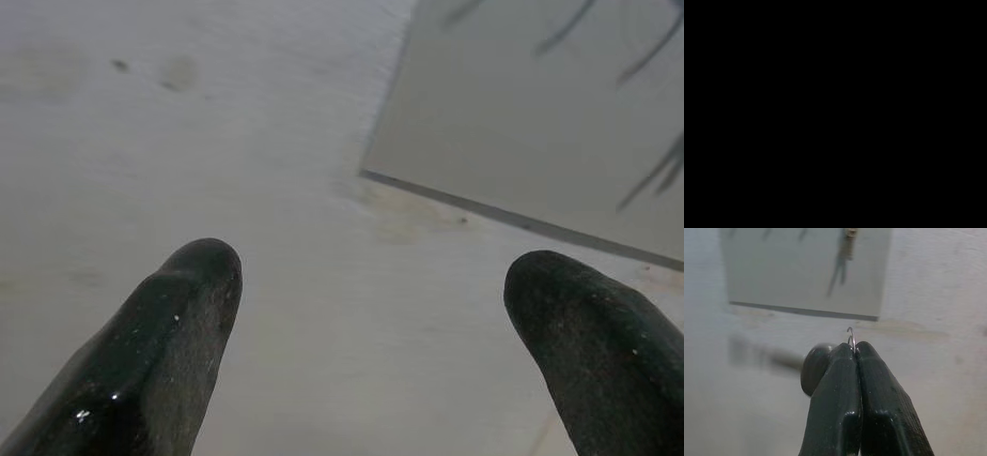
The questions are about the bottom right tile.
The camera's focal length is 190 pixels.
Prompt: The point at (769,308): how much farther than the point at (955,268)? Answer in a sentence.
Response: The difference in camera distance, the point at (769,308) minus the point at (955,268), is 76 mm.

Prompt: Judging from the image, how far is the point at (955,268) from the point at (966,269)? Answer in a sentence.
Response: From the point at (955,268) to the point at (966,269) it is 15 mm.

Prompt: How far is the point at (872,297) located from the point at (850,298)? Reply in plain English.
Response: Straight-line distance, the point at (872,297) to the point at (850,298): 37 mm.

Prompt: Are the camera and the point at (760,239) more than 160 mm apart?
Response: Yep.

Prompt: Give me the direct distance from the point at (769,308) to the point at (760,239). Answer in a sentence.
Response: The point at (769,308) and the point at (760,239) are 119 mm apart.

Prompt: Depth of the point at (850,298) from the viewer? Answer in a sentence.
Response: Along the camera's viewing axis, the point at (850,298) is 334 mm out.

